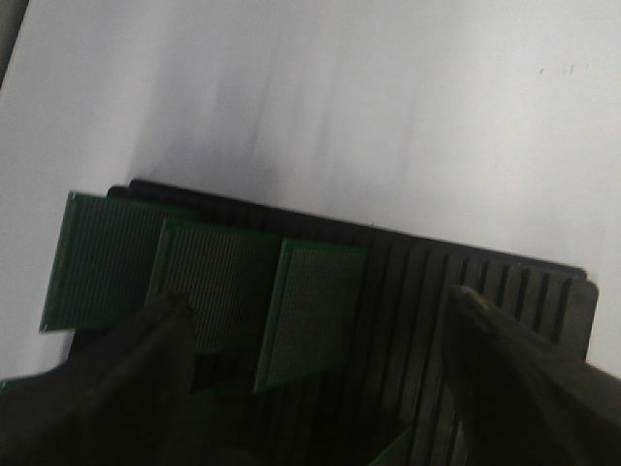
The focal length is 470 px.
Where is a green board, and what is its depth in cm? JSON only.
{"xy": [109, 238], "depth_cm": 20.7}
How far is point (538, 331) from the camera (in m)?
0.23
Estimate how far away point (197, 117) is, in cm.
30.8
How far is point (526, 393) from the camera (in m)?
0.08
